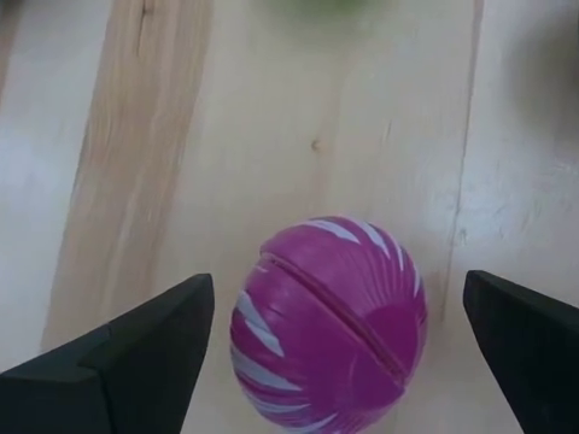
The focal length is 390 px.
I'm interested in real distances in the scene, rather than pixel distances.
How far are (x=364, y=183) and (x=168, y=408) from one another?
85mm

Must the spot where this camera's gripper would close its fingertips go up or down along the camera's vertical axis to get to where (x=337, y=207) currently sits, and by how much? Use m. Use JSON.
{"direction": "up", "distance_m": 0.022}

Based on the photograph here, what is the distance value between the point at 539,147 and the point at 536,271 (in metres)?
0.04

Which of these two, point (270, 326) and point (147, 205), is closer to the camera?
point (270, 326)

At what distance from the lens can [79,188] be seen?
14.0cm

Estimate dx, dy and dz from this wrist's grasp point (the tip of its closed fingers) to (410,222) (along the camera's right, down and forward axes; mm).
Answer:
(25, -17, 16)

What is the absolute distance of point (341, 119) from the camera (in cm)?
13.1

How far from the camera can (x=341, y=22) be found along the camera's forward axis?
0.441ft

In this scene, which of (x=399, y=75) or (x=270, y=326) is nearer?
(x=270, y=326)

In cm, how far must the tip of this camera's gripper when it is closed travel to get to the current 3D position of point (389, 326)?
2.6

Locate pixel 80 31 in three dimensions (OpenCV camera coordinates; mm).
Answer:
(-77, -68, 146)

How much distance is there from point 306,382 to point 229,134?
0.283 ft

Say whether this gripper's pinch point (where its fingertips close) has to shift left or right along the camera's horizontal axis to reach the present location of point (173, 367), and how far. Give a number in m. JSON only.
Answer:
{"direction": "left", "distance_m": 0.038}

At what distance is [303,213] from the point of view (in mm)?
129

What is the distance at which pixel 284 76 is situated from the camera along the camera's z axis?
135mm

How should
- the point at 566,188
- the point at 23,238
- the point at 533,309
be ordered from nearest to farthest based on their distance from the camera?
the point at 533,309
the point at 566,188
the point at 23,238

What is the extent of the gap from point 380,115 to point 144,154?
82 mm

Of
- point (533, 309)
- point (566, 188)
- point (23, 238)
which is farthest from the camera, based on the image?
point (23, 238)

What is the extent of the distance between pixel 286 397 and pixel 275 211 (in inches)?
2.48

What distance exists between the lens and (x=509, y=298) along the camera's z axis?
84mm

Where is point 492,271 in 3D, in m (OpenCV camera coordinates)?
(0.064, 0.017, 0.120)

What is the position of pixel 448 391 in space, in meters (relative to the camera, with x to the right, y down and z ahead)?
(0.049, 0.054, 0.119)

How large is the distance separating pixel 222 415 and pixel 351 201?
80mm

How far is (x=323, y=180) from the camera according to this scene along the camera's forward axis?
0.13m

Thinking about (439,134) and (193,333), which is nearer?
(193,333)

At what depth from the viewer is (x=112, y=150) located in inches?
5.50

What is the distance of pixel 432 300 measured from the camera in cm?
12.2
